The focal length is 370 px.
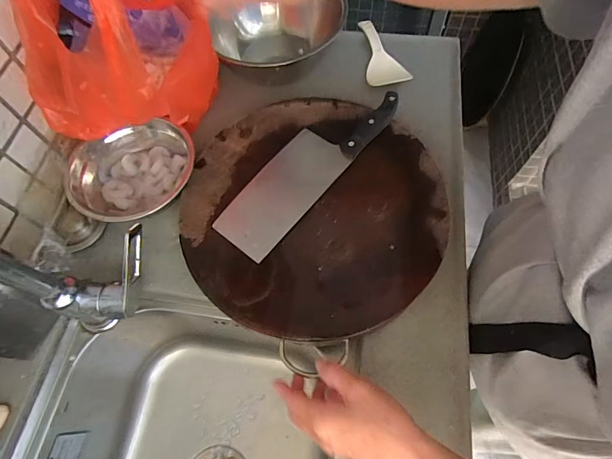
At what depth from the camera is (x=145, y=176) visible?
52.0 centimetres

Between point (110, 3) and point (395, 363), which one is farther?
point (395, 363)

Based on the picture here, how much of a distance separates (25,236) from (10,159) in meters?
0.103

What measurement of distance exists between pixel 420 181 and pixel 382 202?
58 mm

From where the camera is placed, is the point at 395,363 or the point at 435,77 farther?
the point at 435,77

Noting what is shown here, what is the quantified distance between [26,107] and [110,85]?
0.150 m

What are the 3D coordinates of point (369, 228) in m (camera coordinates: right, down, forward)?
(0.076, -0.001, 0.441)

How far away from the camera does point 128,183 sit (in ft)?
1.698

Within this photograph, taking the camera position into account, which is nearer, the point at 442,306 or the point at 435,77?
the point at 442,306

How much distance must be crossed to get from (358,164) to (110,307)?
1.118ft

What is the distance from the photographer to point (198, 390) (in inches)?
23.93

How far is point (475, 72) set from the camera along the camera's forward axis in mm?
1279

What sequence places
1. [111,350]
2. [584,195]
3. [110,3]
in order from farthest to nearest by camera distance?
[111,350]
[110,3]
[584,195]

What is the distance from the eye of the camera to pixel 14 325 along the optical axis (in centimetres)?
40.4

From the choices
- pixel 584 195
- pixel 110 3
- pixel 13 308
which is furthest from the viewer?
pixel 13 308

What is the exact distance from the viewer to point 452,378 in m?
0.405

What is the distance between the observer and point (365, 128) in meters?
0.485

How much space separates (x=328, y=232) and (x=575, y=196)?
25.8 centimetres

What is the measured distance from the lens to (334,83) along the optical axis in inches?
24.00

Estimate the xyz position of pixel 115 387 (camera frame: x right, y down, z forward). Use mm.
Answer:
(-279, 231, 540)

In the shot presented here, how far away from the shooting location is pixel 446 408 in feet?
1.286

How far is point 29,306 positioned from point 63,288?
0.176ft

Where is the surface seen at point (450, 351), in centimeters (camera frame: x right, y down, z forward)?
(16.4, 13.9, 41.8)
